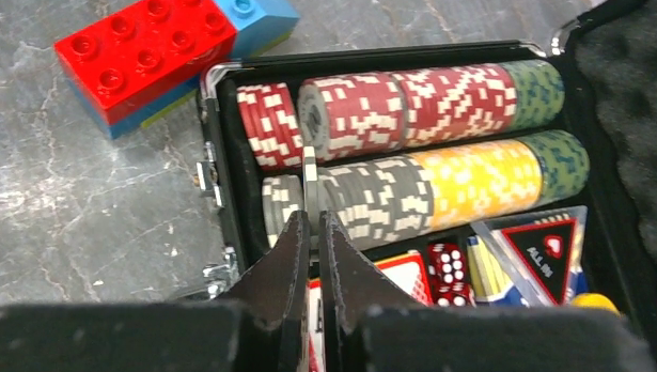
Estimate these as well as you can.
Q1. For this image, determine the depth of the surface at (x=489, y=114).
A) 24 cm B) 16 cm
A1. A) 24 cm

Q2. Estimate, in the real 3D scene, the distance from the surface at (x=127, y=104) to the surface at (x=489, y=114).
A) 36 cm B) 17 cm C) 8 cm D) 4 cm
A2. B) 17 cm

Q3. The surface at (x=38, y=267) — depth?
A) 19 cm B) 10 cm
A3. A) 19 cm

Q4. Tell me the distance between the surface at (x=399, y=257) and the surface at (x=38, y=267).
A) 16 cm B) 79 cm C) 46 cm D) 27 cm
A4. A) 16 cm

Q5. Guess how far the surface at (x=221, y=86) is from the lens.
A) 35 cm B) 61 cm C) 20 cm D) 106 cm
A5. C) 20 cm

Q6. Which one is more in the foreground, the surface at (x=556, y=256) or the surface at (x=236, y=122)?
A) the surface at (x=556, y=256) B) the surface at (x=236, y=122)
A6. B) the surface at (x=236, y=122)

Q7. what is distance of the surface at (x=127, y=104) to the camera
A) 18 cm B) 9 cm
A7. A) 18 cm

